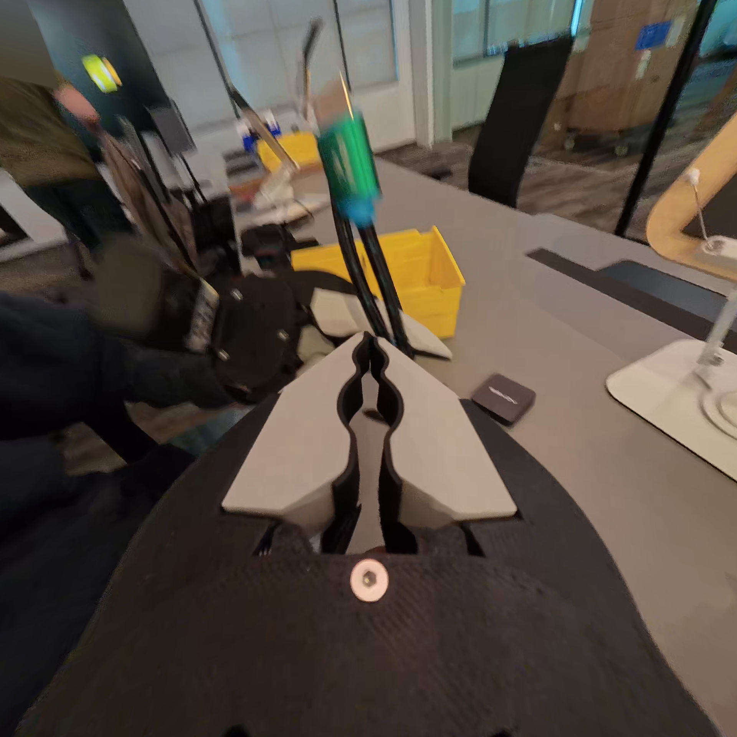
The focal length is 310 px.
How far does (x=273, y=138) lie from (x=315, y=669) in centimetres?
145.9

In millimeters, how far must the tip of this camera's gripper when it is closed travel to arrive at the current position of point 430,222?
831

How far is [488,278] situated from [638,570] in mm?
498

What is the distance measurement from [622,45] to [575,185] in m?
1.14

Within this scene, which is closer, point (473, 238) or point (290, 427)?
point (290, 427)

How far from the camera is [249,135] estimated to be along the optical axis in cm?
206.0

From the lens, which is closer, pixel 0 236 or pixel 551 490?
pixel 551 490

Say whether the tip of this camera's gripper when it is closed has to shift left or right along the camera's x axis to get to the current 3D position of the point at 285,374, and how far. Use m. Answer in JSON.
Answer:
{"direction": "left", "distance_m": 0.054}

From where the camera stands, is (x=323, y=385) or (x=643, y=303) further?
(x=643, y=303)

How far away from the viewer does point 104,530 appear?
0.825 ft

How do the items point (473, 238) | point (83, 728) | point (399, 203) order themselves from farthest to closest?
point (399, 203), point (473, 238), point (83, 728)

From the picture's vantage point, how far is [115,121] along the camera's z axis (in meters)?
2.56

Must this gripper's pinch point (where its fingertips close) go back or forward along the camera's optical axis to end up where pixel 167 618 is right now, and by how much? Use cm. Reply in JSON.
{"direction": "back", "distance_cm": 10.8}

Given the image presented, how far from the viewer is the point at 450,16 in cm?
372.9

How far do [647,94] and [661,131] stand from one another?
2.15m

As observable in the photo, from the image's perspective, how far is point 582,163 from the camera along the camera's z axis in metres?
2.97

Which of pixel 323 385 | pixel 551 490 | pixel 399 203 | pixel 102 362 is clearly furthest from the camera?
pixel 399 203

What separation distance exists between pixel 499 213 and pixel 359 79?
482.3 cm

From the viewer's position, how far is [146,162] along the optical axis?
1.34 metres

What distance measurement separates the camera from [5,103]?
50.74 inches

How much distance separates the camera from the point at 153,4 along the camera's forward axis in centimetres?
320.4

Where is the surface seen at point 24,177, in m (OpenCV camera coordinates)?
(-1.589, -0.884, 1.428)

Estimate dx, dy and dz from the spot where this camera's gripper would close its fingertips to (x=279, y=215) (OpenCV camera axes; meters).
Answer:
(-0.335, -0.560, 1.010)

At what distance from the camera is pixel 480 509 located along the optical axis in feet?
0.21

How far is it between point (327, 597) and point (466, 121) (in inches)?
242.17

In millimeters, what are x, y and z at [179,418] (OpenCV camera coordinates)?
(-896, 239, 1466)

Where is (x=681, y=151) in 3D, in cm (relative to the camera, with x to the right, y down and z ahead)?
(277.1, -191.8, 273.7)
